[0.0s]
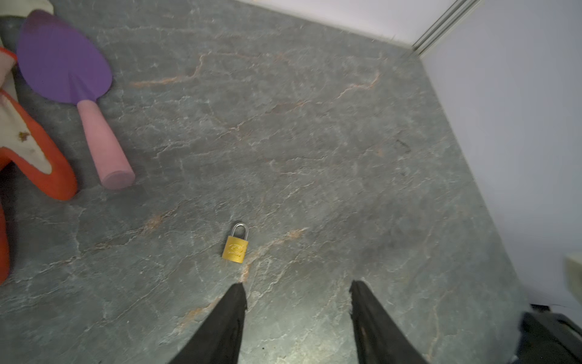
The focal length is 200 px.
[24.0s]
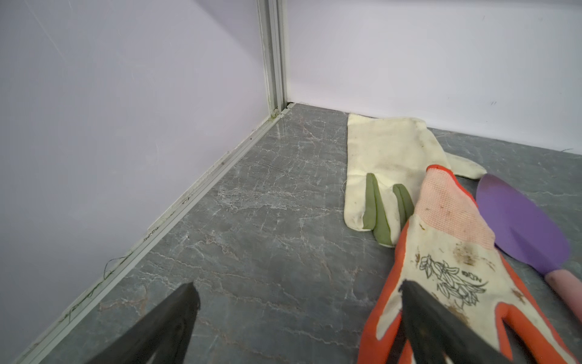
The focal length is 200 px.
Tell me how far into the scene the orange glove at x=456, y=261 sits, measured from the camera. 17.9 cm
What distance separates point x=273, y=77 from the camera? 45.4 cm
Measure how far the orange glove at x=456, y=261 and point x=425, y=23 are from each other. 33.5 cm
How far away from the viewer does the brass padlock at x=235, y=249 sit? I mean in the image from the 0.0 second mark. 23.8 cm
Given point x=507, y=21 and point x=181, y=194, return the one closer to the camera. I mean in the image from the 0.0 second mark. Point x=181, y=194
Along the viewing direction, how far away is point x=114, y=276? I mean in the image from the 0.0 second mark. 19.8 cm
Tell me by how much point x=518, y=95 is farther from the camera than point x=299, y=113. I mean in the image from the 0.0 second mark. 11.7 cm
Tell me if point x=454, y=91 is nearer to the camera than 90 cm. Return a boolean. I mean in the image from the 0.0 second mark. True
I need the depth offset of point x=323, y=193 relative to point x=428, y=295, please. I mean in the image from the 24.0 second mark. 19.0 cm
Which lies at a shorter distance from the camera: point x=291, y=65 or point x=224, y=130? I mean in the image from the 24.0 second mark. Point x=224, y=130
